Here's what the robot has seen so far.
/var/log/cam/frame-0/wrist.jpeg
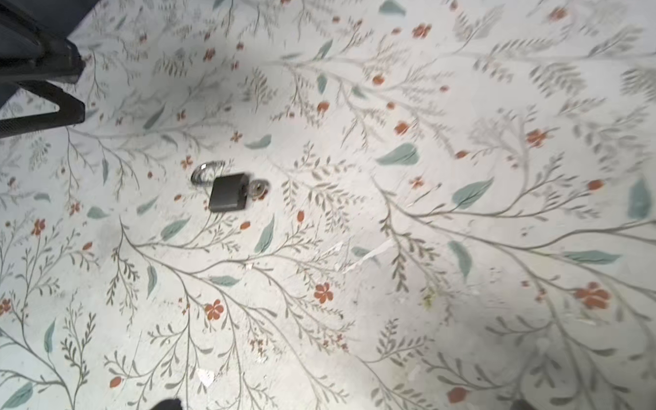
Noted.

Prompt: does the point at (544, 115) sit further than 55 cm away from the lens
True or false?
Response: False.

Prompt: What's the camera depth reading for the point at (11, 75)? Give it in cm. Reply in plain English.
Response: The camera sees the point at (11, 75) at a depth of 17.2 cm.

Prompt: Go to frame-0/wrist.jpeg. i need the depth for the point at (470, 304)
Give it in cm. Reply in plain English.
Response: In camera coordinates, the point at (470, 304) has a depth of 19.6 cm.

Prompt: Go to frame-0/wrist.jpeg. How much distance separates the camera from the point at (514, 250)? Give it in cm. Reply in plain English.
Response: The distance between the camera and the point at (514, 250) comes out to 20.2 cm.

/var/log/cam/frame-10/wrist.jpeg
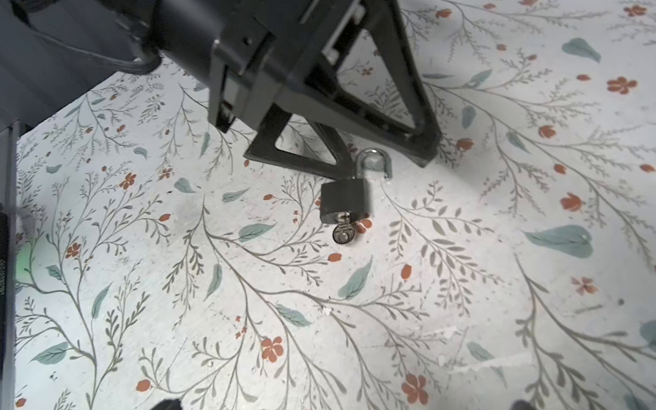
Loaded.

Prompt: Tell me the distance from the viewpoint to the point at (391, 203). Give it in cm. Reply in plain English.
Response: The z-distance from the camera to the point at (391, 203) is 23.1 cm.

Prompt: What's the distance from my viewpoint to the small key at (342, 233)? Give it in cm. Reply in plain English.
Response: The distance between the lens and the small key at (342, 233) is 22.5 cm.

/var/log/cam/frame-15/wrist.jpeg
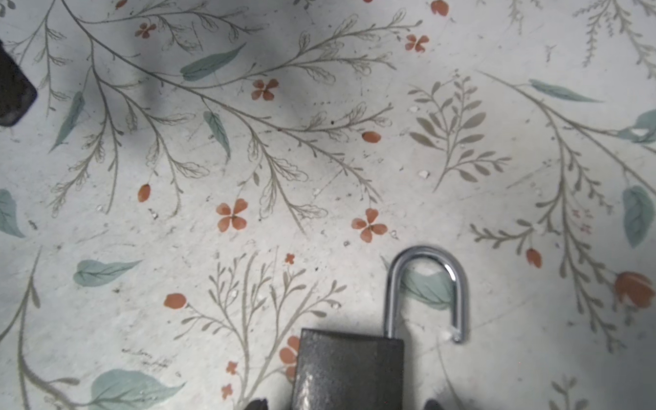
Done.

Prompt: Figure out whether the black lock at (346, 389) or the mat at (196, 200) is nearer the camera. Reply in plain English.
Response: Of the mat at (196, 200) and the black lock at (346, 389), the shallower in depth is the black lock.

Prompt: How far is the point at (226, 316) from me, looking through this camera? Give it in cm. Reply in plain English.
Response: The estimated depth of the point at (226, 316) from the camera is 11.6 cm.

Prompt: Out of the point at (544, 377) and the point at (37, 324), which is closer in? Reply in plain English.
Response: In this photo, of the point at (544, 377) and the point at (37, 324), the one closer to the camera is the point at (544, 377).

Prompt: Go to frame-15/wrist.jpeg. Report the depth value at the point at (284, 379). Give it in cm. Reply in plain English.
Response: The depth of the point at (284, 379) is 10.3 cm.

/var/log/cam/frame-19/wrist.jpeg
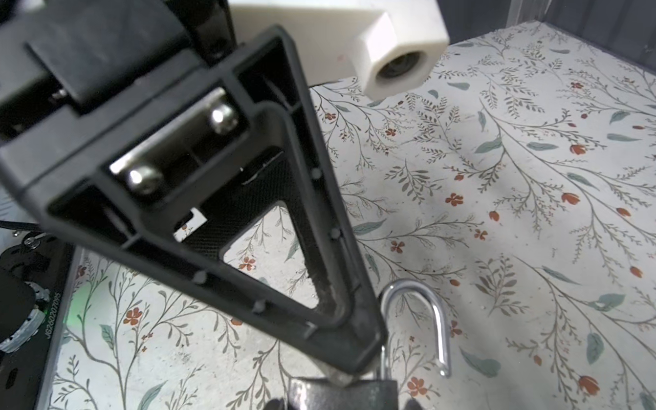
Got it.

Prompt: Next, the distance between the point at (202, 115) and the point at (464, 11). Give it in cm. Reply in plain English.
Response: The actual distance between the point at (202, 115) and the point at (464, 11) is close to 64.2 cm.

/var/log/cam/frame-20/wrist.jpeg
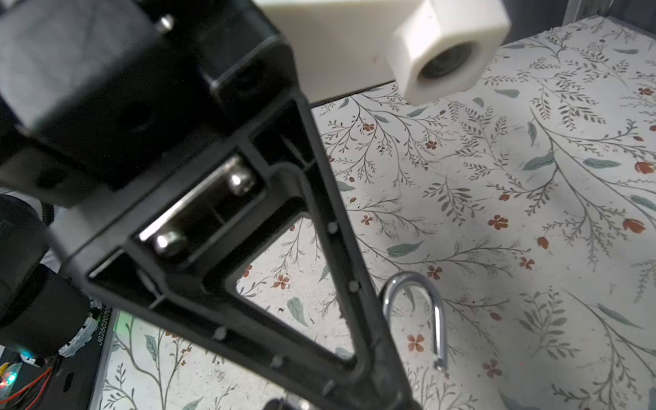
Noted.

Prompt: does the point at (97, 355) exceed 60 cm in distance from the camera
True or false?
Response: False.

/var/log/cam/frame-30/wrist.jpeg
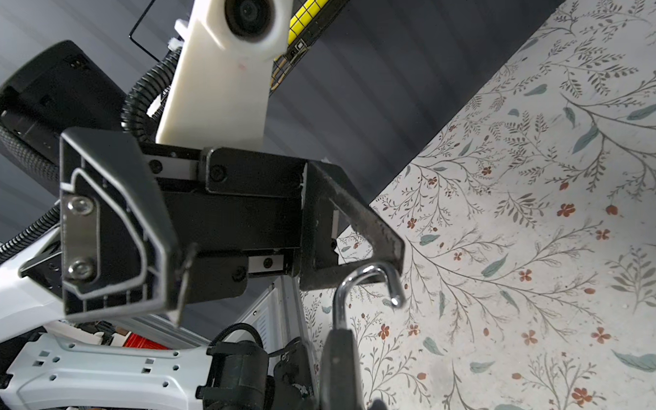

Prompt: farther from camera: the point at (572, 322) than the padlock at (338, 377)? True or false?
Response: True.

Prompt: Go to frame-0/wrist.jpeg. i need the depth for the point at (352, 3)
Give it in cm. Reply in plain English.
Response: Relative to the camera, the point at (352, 3) sits at a depth of 35.5 cm.

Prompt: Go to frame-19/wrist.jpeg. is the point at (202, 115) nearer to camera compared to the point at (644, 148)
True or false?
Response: True.

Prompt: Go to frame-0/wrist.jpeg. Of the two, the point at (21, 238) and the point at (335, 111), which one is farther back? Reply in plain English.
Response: Looking at the point at (21, 238) and the point at (335, 111), the one further back is the point at (21, 238).

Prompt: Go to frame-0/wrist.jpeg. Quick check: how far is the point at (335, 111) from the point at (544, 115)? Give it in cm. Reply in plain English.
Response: Straight-line distance, the point at (335, 111) to the point at (544, 115): 16.4 cm.

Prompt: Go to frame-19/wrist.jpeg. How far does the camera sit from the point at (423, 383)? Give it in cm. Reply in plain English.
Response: Measured from the camera, the point at (423, 383) is 21.6 cm away.

